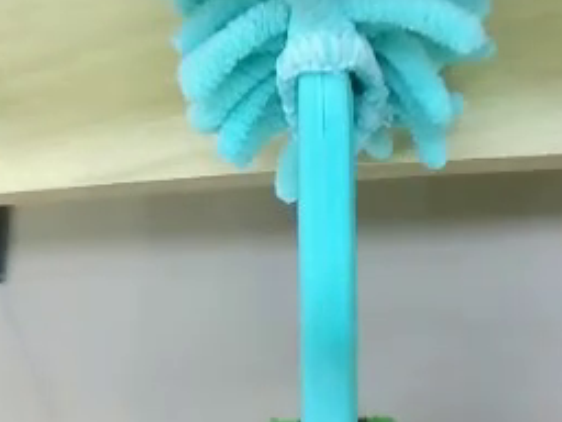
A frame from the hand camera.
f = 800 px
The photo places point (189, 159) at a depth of 23.0 centimeters.
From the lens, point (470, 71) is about 21.7 centimeters away.
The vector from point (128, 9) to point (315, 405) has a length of 16.5 centimeters.
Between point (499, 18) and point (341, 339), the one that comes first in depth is point (341, 339).
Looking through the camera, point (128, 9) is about 24.7 centimeters away.
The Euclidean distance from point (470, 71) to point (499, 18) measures 1.9 centimeters.
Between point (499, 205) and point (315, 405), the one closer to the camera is point (315, 405).
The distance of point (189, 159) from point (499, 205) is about 18.9 centimeters.
